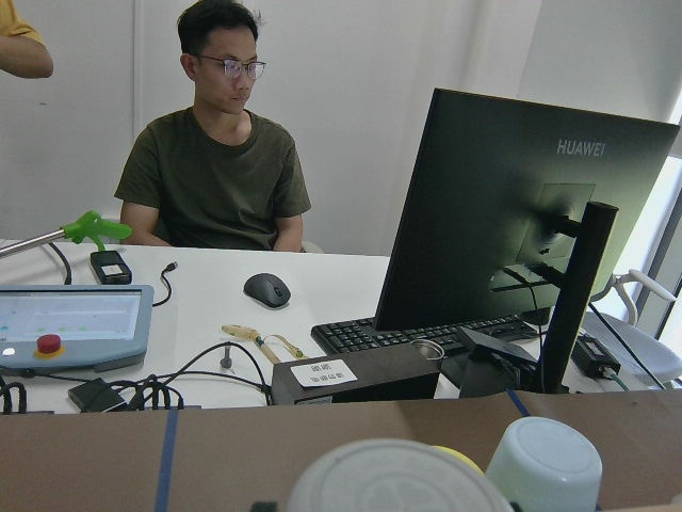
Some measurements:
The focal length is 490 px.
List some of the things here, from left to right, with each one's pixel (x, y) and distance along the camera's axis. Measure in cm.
- black power adapter: [95, 395]; 55.5 cm
- teach pendant tablet: [98, 328]; 75.3 cm
- black power adapter: [109, 267]; 96.4 cm
- black computer mouse: [268, 289]; 96.5 cm
- black keyboard: [354, 335]; 86.4 cm
- white round lid: [367, 475]; 15.5 cm
- black box: [399, 371]; 69.7 cm
- black monitor: [491, 179]; 61.7 cm
- white plastic cup: [537, 464]; 28.6 cm
- white round lid: [554, 447]; 29.9 cm
- black power adapter: [591, 356]; 87.6 cm

